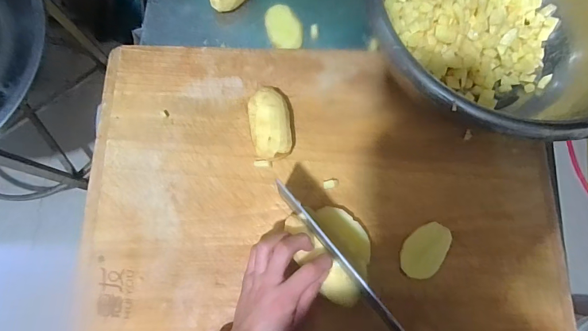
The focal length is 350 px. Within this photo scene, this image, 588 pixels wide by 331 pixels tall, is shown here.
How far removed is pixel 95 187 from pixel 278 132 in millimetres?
235

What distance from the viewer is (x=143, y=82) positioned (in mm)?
462

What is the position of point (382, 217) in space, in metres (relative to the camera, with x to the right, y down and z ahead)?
(0.108, 0.063, 0.427)

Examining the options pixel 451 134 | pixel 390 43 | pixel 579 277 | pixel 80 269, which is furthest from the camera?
pixel 579 277

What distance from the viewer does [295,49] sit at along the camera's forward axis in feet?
1.645

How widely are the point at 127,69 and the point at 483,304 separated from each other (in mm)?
533

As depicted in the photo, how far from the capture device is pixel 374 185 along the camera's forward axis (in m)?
0.435

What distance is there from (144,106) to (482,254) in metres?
0.460

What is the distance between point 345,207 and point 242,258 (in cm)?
14.0

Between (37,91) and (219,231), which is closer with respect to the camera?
(219,231)

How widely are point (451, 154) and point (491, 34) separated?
0.160 metres

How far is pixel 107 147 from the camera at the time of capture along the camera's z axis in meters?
0.438

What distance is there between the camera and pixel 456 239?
420 millimetres

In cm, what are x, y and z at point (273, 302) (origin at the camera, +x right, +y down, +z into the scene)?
(-2.0, 13.2, 33.7)

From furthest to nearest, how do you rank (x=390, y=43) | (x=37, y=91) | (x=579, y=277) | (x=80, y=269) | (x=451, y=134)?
1. (x=579, y=277)
2. (x=37, y=91)
3. (x=451, y=134)
4. (x=80, y=269)
5. (x=390, y=43)

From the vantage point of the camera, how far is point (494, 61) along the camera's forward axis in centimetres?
45.7

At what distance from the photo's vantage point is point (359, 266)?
0.386 metres

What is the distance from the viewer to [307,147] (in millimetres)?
452

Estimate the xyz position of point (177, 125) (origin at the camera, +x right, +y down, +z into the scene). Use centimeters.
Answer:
(-15.0, -5.1, 44.8)

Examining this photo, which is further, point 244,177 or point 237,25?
point 237,25

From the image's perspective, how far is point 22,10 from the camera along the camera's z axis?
0.755 metres

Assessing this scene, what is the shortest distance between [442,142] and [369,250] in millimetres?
174
